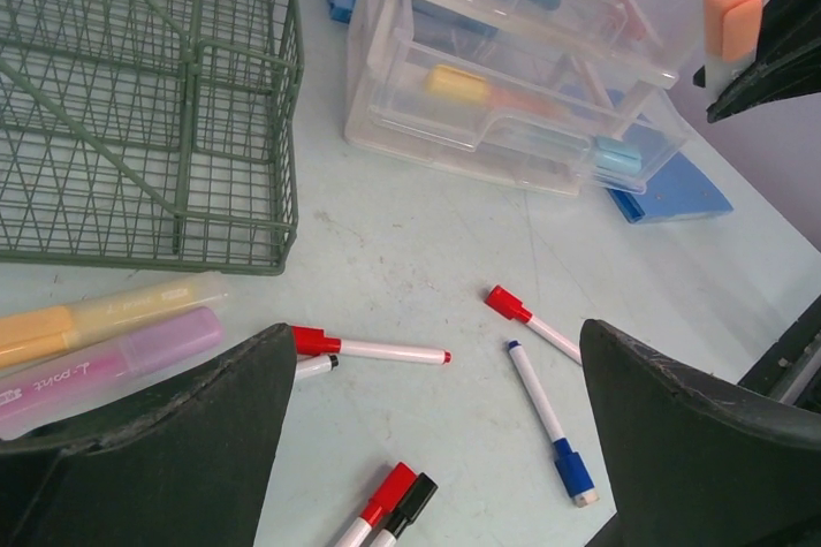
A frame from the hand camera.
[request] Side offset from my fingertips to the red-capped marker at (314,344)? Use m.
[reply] Maybe 0.07 m to the left.
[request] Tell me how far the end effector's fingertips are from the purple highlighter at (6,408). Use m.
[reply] 0.19 m.
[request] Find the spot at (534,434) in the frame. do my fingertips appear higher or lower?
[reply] In the frame, the fingertips appear higher than the spot at (534,434).
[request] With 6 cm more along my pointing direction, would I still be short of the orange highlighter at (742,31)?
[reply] yep
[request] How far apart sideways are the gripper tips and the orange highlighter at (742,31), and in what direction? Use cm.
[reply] 14 cm to the right, more or less.
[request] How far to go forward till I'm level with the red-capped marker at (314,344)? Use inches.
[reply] 3 in in the pointing direction.
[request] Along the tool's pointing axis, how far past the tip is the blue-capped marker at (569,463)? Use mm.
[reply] 21 mm along the approach axis.
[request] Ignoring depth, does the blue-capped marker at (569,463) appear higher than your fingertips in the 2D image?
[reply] Nope.
